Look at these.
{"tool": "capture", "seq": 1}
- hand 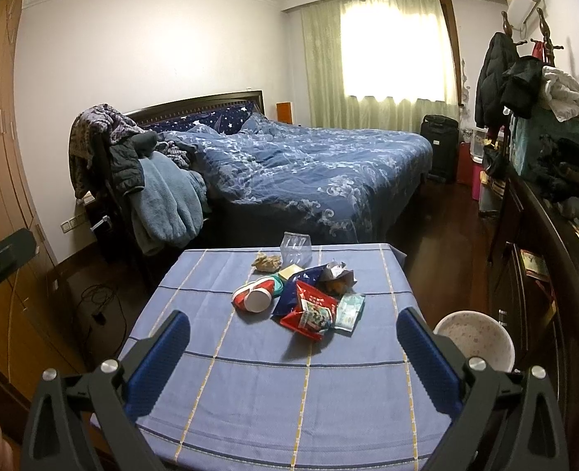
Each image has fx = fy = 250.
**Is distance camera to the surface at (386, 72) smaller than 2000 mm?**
nope

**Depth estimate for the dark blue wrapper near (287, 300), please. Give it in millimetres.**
approx. 450 mm

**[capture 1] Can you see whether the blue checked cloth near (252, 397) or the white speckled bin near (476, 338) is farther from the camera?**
the white speckled bin

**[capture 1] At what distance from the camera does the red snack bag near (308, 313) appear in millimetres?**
approx. 386 mm

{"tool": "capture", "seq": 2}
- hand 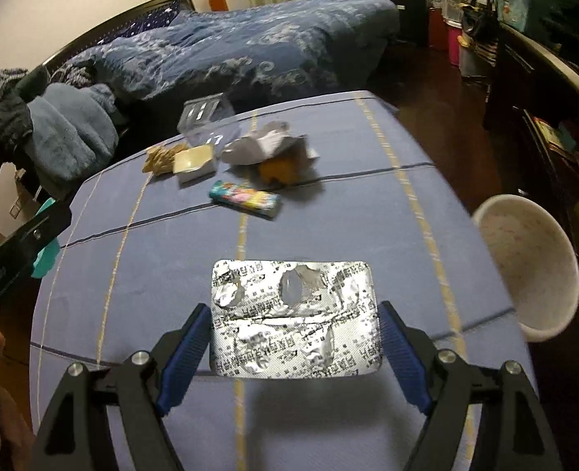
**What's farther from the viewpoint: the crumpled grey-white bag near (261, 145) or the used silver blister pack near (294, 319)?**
the crumpled grey-white bag

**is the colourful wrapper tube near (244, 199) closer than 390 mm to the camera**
yep

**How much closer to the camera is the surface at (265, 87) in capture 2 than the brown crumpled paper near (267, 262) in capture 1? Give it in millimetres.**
136 mm

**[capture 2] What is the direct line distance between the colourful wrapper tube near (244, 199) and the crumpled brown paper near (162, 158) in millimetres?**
approx. 152 mm

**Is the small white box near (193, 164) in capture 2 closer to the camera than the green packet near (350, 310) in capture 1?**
yep

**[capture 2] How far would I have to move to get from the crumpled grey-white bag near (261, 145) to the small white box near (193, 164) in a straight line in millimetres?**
approx. 104 mm

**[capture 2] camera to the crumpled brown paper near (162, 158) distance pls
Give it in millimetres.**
approx. 290 mm

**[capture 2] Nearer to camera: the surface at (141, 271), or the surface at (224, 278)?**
the surface at (224, 278)

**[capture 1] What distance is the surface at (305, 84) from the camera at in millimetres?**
approx. 3240 mm

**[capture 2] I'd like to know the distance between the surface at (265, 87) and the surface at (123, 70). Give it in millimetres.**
approx. 517 mm

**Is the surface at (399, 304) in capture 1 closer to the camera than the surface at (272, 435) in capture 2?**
nope

